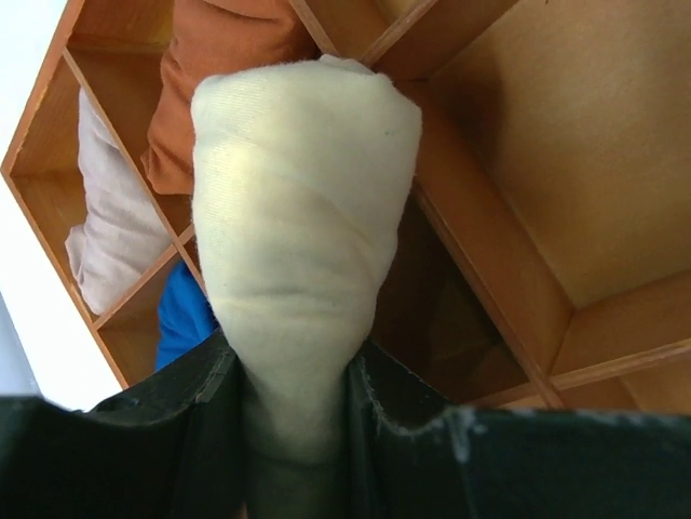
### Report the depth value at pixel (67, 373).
0.346 metres

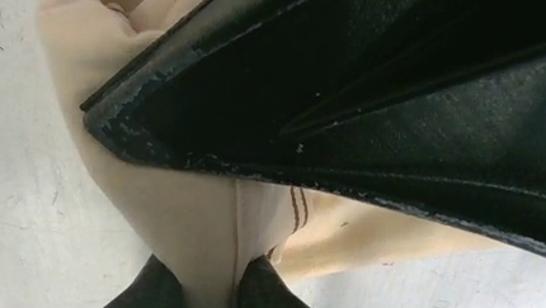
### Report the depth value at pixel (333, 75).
0.080 metres

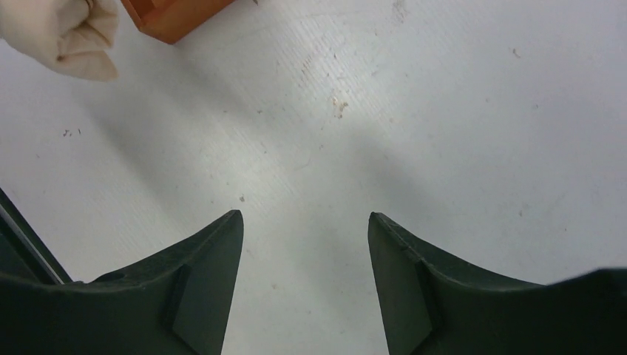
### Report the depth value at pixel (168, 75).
0.307 metres

